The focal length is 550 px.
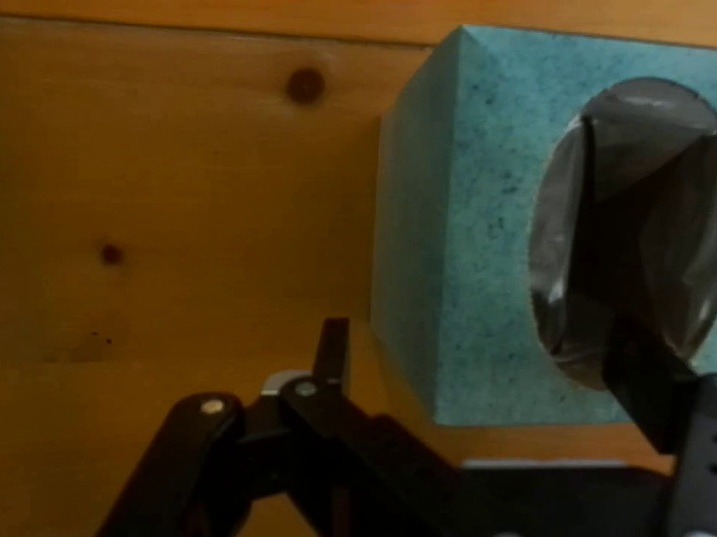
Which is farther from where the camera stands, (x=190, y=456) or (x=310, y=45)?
(x=310, y=45)

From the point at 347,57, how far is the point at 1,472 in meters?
0.269

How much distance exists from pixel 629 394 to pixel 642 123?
75 millimetres

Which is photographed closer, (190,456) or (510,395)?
(190,456)

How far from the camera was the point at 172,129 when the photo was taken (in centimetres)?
26.7

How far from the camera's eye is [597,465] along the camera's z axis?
0.097 meters

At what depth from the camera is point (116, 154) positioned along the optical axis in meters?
0.265

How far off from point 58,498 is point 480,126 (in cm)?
27.8

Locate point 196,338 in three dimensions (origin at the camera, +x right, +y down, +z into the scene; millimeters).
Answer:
(-82, 36, 282)

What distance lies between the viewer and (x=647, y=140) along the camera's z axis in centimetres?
15.2

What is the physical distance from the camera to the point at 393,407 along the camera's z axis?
0.301 m

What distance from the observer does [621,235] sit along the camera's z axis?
0.522ft

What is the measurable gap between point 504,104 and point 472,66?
14 mm

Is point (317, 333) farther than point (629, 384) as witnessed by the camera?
Yes

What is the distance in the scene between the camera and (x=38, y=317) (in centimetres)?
27.2

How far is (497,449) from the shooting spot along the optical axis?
0.309 m

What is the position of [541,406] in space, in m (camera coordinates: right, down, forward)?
(0.055, 0.042, 0.162)
